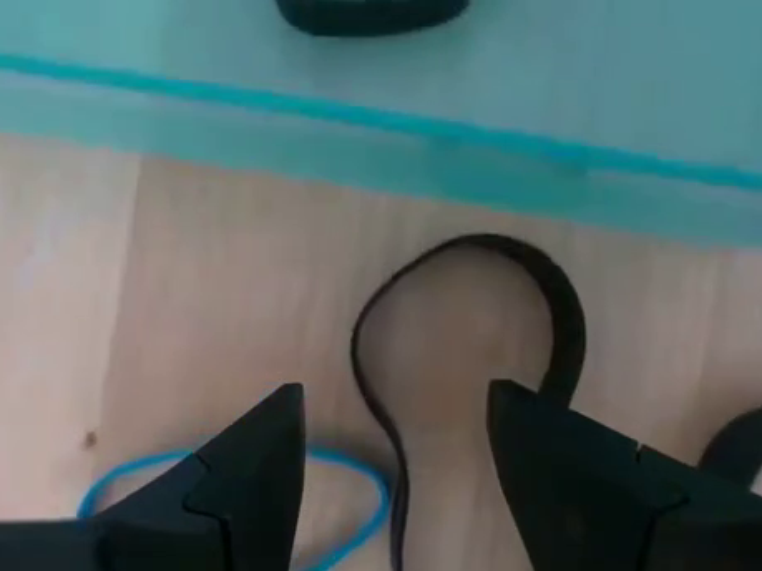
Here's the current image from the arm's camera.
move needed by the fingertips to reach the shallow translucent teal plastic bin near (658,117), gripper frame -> 6.5 centimeters to the right, 5.4 centimeters up and 3.8 centimeters forward
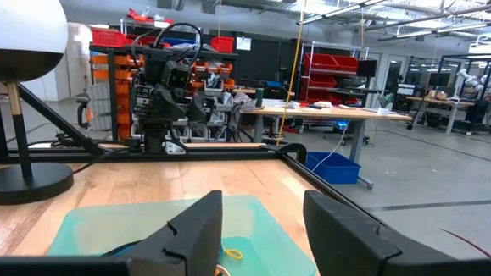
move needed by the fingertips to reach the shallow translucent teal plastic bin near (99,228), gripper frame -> 19.1 centimeters to the left, 16.1 centimeters down and 20.7 centimeters forward
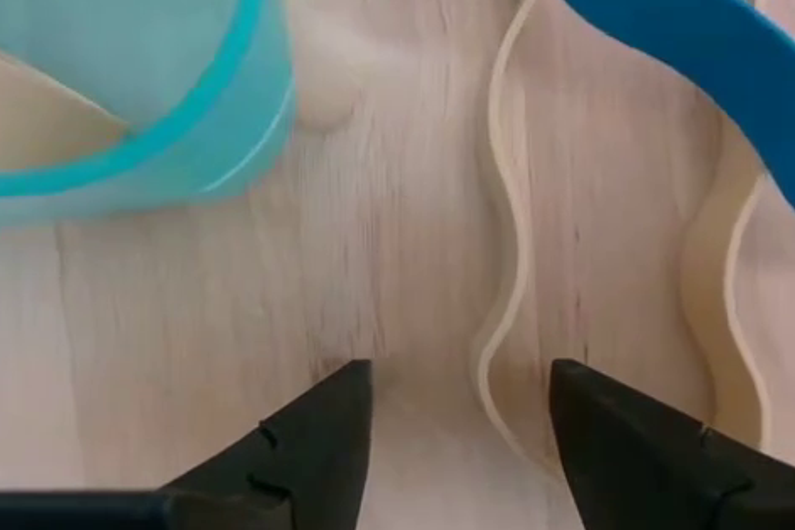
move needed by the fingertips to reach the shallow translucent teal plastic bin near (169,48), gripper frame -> 5.8 centimeters to the left, 6.2 centimeters up and 2.2 centimeters forward
